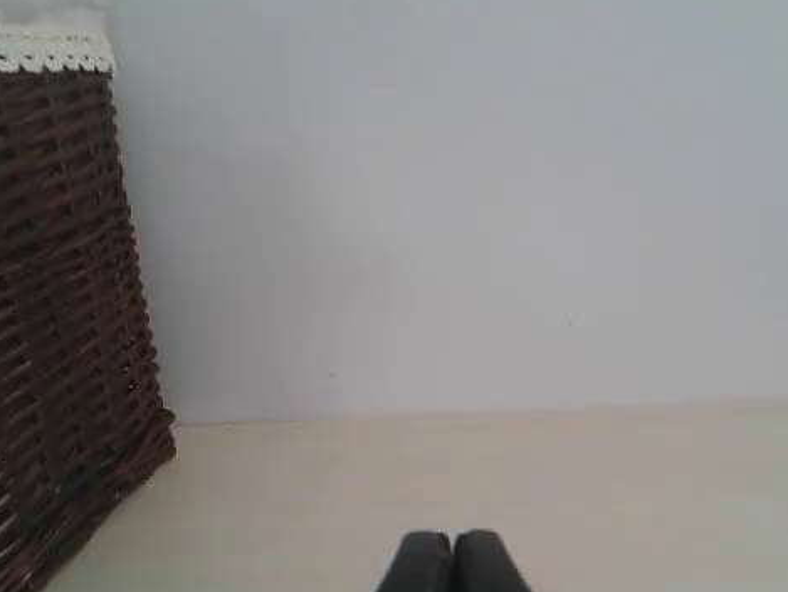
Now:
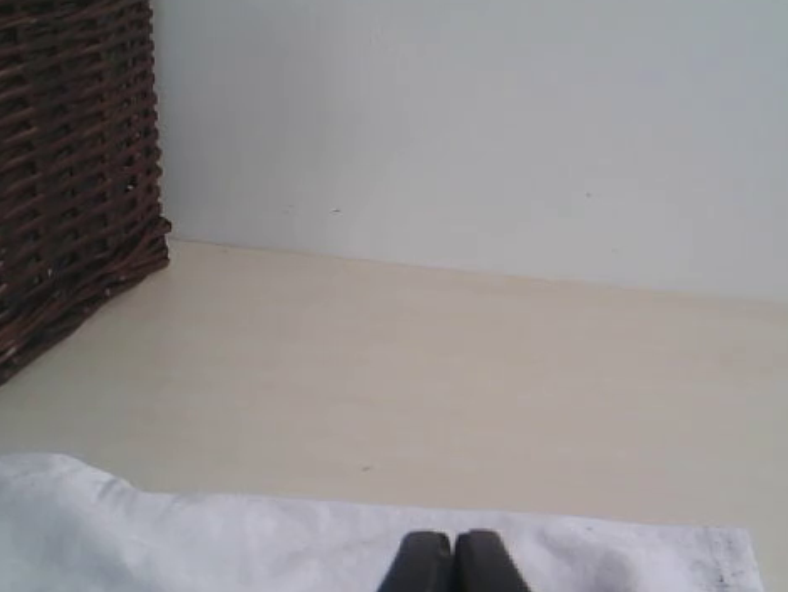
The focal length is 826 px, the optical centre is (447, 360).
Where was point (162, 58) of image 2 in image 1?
[148, 263]
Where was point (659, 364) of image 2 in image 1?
[667, 483]
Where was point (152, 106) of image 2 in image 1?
[143, 310]
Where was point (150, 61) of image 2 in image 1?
[136, 270]
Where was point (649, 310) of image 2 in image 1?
[650, 425]
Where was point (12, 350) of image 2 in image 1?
[27, 576]
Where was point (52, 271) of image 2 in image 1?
[60, 488]
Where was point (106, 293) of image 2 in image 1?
[116, 497]
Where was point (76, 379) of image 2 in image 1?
out of view
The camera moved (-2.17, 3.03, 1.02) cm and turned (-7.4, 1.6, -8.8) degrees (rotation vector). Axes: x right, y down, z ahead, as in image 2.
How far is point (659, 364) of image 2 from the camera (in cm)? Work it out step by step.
In image 1: (667, 483)
Lens distortion: small
With the camera's turn undone = (667, 483) rotated by (7.4, -1.6, 8.8) degrees = (627, 405)
Shift in y = 405 - 364 = 41 px
Pixels from centre = 405 - 360 = 45 px
Depth = (focal length * move down - pixels from centre * move ahead) / shift = (826 * 3.03 - 45 * 1.02) / 41 = (2502.78 - 45.9) / 41 = 2456.88 / 41 = 59.9 cm
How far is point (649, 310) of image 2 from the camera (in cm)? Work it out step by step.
In image 1: (650, 425)
Lens distortion: small
With the camera's turn undone = (650, 425) rotated by (7.4, -1.6, 8.8) degrees = (621, 347)
Shift in y = 347 - 310 = 37 px
Pixels from centre = 347 - 360 = -13 px
Depth = (focal length * move down - pixels from centre * move ahead) / shift = (826 * 3.03 - (-13) * 1.02) / 37 = (2502.78 - (-13.26)) / 37 = 2516.04 / 37 = 68.0 cm
